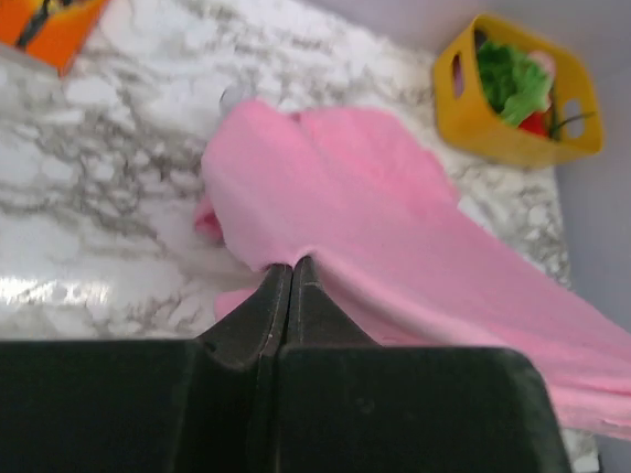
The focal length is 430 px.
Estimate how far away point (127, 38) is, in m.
0.54
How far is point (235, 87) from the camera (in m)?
0.58
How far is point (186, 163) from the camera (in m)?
0.53
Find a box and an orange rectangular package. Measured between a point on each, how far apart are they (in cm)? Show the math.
Box: at (469, 125), depth ~ 68.4 cm
Orange rectangular package: at (38, 9), depth ~ 47.3 cm
Offset in the image plane ~ 55.9 cm
Depth offset = 68.4 - 47.3 = 21.1 cm
Distance = sqrt(offset in the image plane**2 + depth offset**2) = sqrt(55.9**2 + 21.1**2) = 59.7 cm
